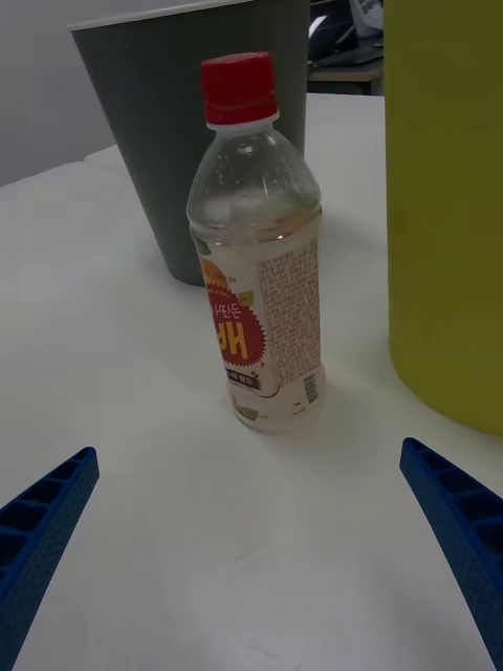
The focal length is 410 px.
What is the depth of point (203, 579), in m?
0.206
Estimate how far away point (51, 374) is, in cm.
34.7
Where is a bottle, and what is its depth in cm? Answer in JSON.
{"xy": [254, 215], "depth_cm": 18.2}
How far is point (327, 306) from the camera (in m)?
0.378
